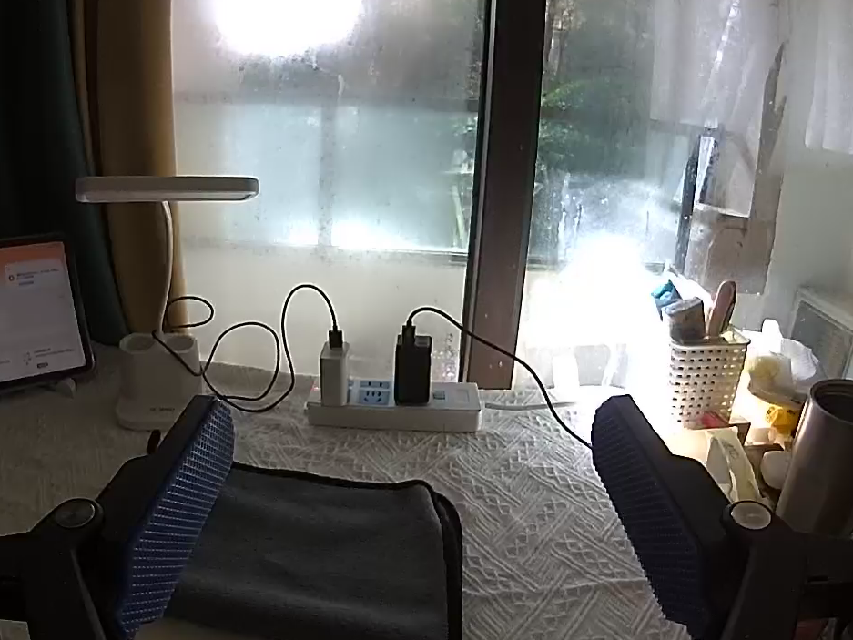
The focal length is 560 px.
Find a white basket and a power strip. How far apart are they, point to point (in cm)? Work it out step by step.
White basket: pixel (705, 373), depth ~ 53.7 cm
Power strip: pixel (452, 410), depth ~ 58.0 cm
Gap in the image plane ~ 27.5 cm
Depth gap = 58.0 - 53.7 = 4.3 cm
Distance = sqrt(gap in the image plane**2 + depth gap**2) = sqrt(27.5**2 + 4.3**2) = 27.8 cm
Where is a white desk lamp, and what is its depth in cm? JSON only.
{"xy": [154, 393], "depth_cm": 55.5}
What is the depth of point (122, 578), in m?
0.063
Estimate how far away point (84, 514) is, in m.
0.070
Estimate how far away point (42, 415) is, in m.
0.496
